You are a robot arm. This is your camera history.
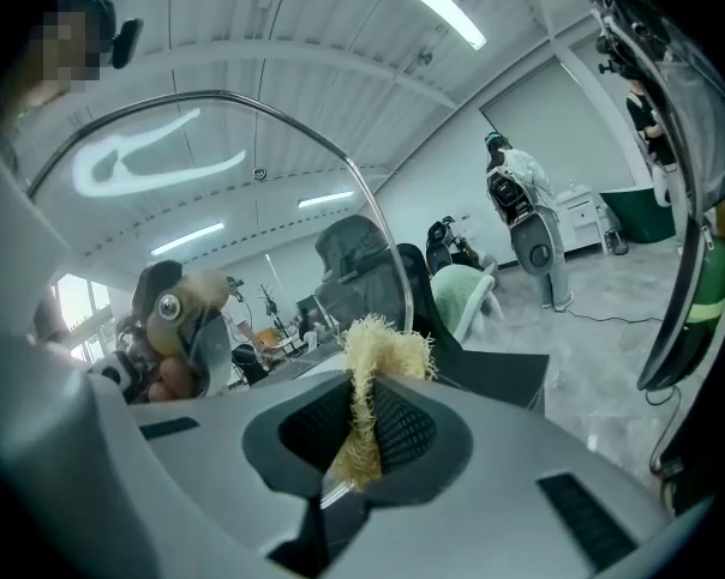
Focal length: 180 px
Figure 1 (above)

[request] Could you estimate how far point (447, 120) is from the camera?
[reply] 2.16 meters
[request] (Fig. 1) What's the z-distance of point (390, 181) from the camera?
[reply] 3.60 meters
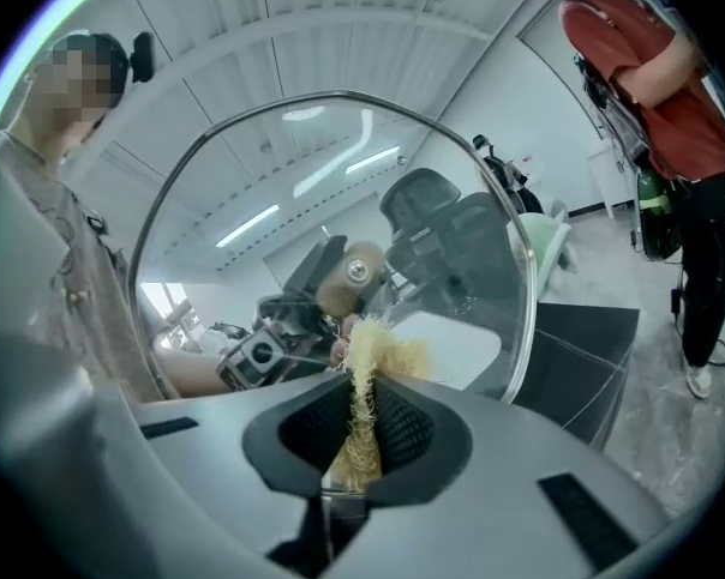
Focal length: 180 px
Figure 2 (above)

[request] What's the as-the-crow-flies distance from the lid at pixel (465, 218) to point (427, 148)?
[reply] 3.95 meters
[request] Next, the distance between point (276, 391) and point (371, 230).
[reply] 4.42 meters
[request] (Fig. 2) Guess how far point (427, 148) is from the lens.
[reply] 3.09 meters
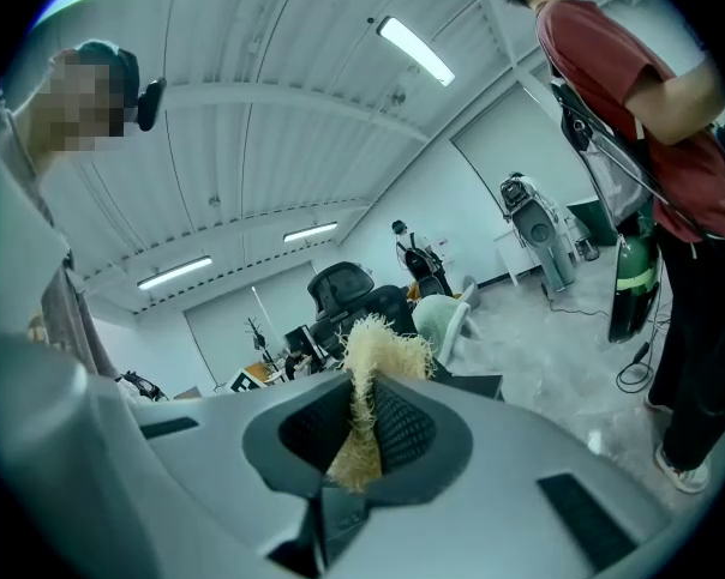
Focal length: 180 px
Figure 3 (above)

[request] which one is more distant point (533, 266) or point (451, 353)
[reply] point (533, 266)
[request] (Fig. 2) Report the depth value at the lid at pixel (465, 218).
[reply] 0.50 meters
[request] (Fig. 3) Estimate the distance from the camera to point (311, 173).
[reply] 2.32 meters
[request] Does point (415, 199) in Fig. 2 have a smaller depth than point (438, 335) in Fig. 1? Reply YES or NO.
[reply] YES
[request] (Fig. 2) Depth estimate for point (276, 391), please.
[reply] 0.07 meters
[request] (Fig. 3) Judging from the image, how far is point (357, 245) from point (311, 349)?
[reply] 2.83 meters
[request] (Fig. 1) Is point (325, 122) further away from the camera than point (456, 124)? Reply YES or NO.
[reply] NO
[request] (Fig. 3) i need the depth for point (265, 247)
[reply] 3.61 meters
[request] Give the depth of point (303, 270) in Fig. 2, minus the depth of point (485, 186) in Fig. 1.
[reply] -2.11 meters
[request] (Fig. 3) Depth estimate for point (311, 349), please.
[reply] 3.89 meters
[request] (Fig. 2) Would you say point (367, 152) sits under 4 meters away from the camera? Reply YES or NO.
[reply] YES
